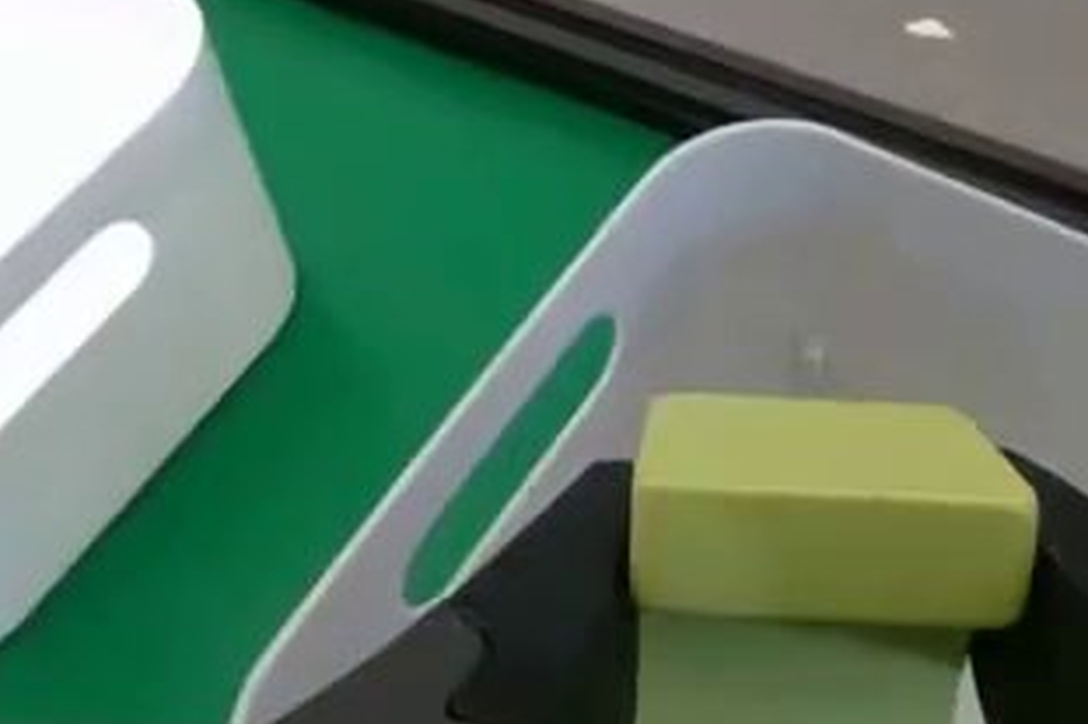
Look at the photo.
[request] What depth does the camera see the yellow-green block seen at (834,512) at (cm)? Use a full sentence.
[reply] The yellow-green block seen at (834,512) is at a depth of 8.4 cm.
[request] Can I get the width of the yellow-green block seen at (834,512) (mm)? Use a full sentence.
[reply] Measured across, the yellow-green block seen at (834,512) comes to 30 mm.
